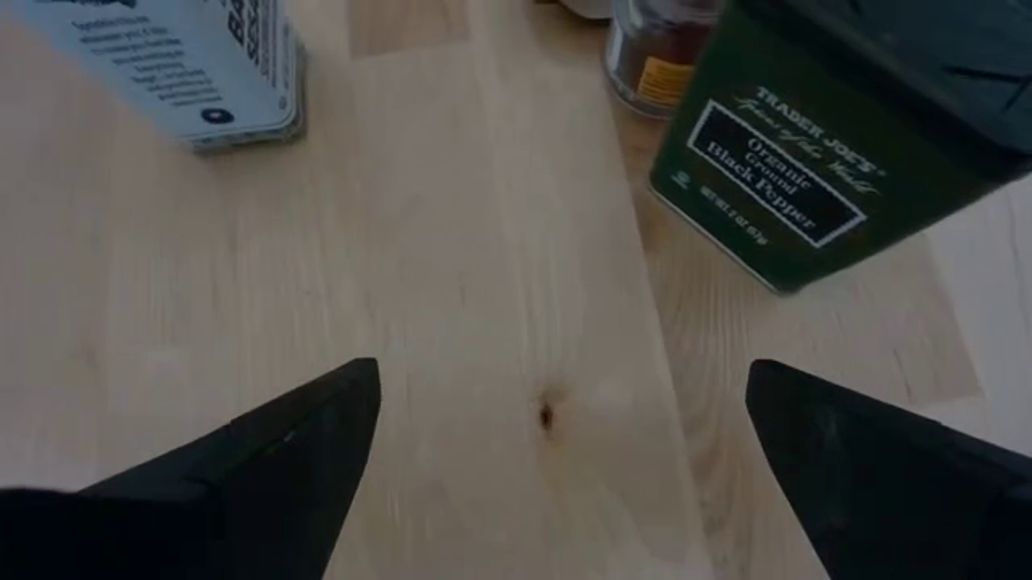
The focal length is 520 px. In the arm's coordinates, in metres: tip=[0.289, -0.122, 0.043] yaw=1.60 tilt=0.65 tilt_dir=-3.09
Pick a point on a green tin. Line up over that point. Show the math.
Green tin: at (850, 128)
Where the gripper would land: (559, 406)
Offset right in the picture ≈ 0.052 m
Offset up in the picture ≈ 0.043 m
Picture right, in the arm's axes = (cos(yaw), sin(yaw)) = (cos(1.60), sin(1.60)) = (-0.029, 1.000)
Picture up, in the arm's axes = (-sin(yaw), cos(yaw)) = (-1.000, -0.029)
Move = offset right × picture right + offset up × picture up = 0.052 × (-0.029, 1.000) + 0.043 × (-1.000, -0.029) = (-0.045, 0.051) m
New position = tip + move = (0.289, -0.122) + (-0.045, 0.051) = (0.244, -0.071) m
Distance to move = √((-0.045)² + 0.051²) = 0.068 m
Lined up before moving (within 0.02 m)? 0.068 ≥ 0.02, so no
